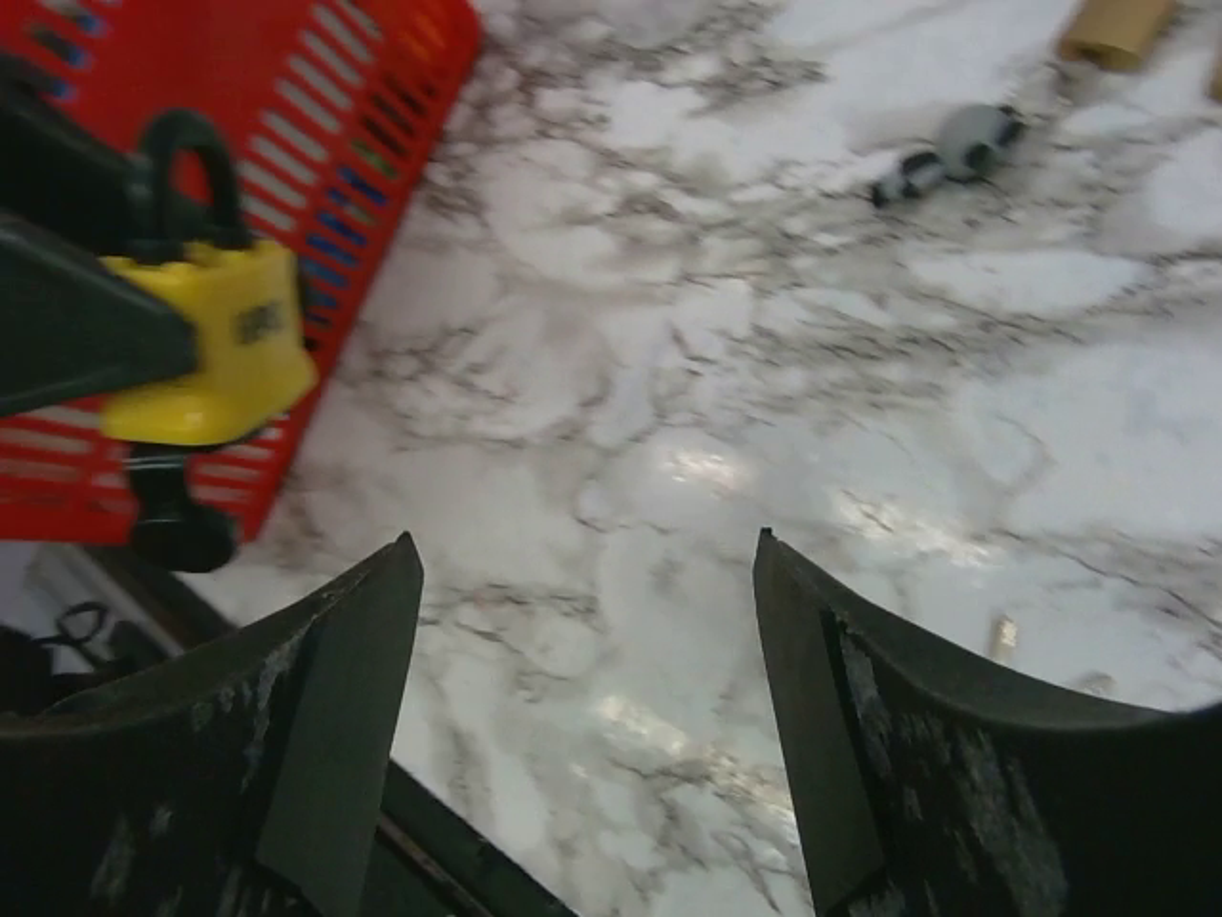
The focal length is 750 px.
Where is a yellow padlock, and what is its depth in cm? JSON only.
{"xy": [239, 304], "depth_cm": 15.2}
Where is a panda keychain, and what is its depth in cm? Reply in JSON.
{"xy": [978, 138], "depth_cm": 27.0}
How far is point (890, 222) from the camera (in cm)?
30.5
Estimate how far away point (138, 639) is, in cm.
53.4
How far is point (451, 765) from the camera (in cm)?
35.5
